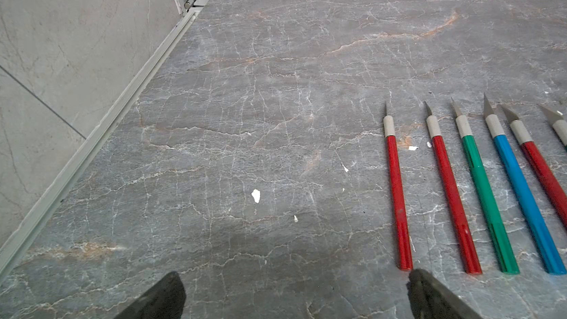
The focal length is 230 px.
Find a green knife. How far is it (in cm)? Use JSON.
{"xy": [509, 267], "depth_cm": 13.3}
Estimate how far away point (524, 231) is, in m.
0.15
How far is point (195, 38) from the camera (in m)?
0.29
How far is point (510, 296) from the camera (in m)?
0.13
